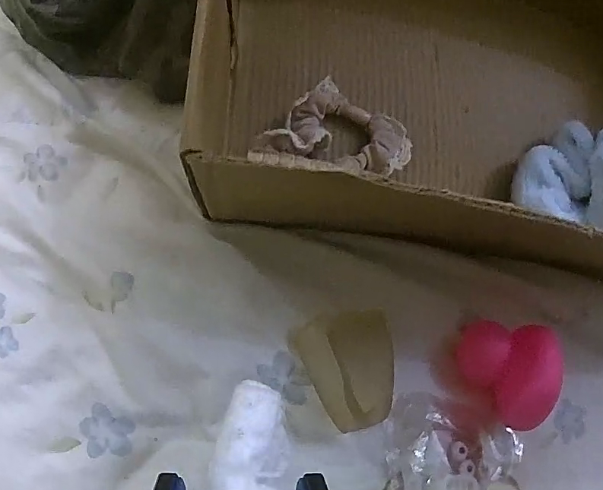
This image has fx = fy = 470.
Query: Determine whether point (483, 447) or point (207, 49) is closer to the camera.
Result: point (207, 49)
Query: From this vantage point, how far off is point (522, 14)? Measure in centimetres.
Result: 26.1
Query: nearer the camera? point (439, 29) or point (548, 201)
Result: point (548, 201)
